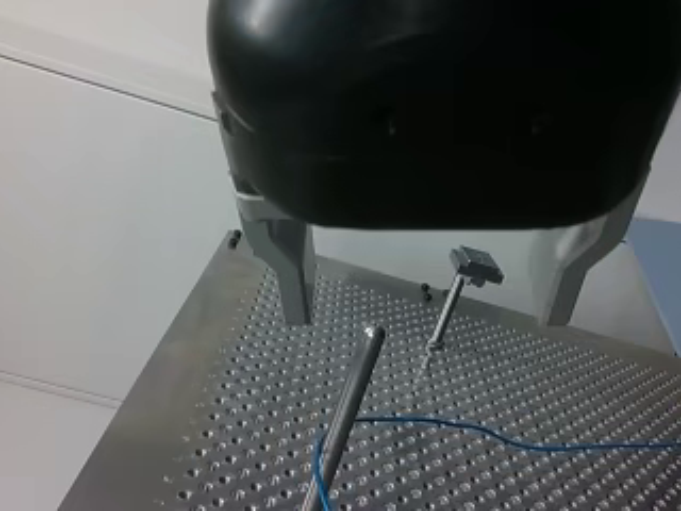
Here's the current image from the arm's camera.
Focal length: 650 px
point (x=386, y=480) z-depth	1.5 feet.
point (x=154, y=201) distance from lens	4.2 feet.
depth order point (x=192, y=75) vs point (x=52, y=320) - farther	Point (x=52, y=320).
